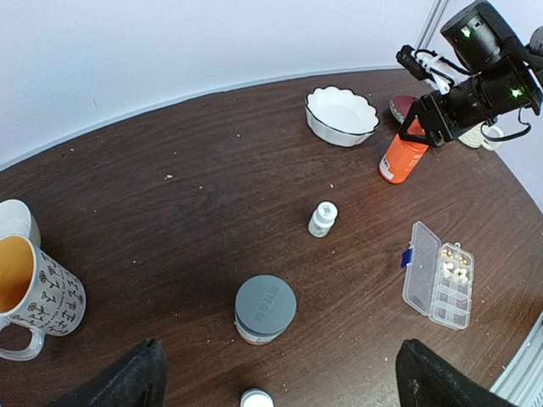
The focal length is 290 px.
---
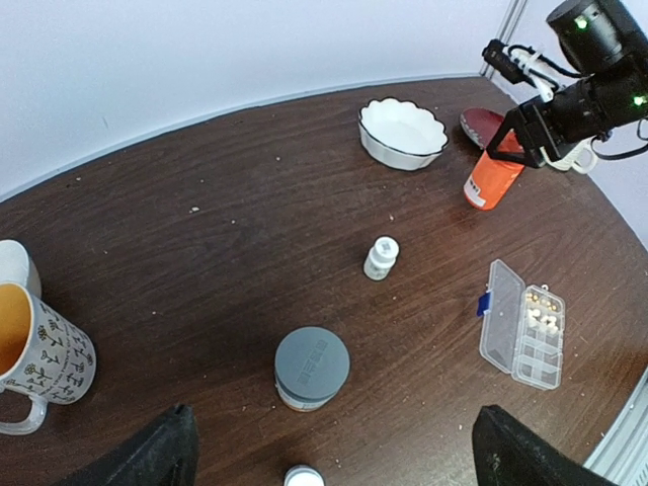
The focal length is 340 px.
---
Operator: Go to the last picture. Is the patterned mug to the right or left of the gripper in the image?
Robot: left
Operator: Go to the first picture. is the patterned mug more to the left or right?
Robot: left
